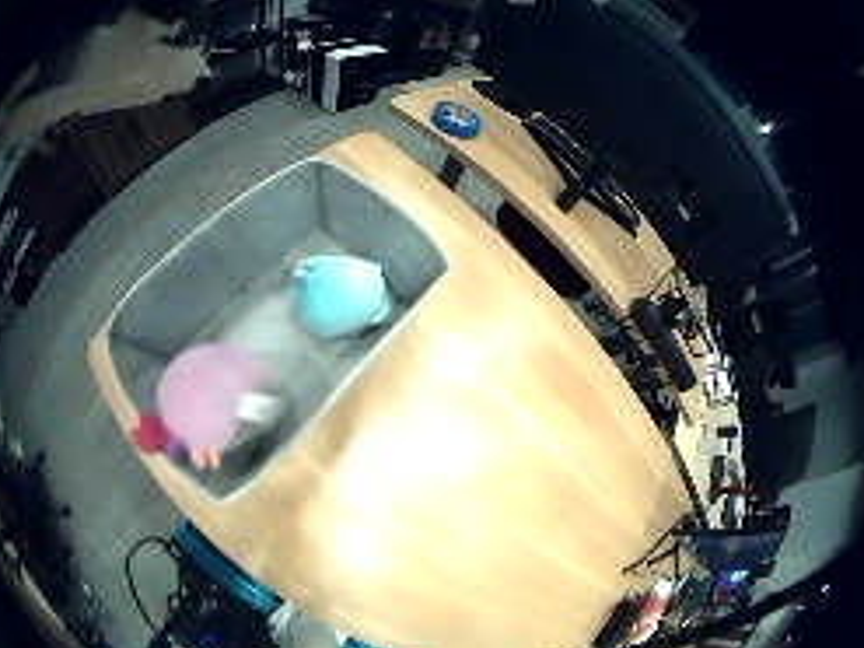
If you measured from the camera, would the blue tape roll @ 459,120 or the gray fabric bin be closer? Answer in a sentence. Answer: Pretty sure it's the gray fabric bin.
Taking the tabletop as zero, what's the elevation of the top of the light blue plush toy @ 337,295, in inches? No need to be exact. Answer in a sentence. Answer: It reaches 4 inches.
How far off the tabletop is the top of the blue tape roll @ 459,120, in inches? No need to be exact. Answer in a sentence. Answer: It reaches 4 inches.
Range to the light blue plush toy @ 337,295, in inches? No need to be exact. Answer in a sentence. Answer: It's roughly 12 inches from the lens.
